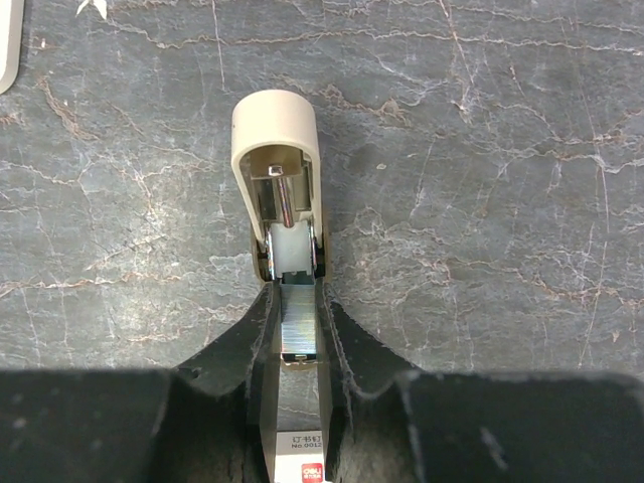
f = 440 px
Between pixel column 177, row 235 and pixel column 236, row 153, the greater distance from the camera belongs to pixel column 177, row 235.
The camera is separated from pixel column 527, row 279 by 7 in.
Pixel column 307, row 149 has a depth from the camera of 4 in.
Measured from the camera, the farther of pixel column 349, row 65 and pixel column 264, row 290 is pixel column 349, row 65.
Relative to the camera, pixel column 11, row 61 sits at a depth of 6 in.
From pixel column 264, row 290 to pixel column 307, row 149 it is 2 in.
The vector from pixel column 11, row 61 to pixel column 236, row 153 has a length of 5 in.
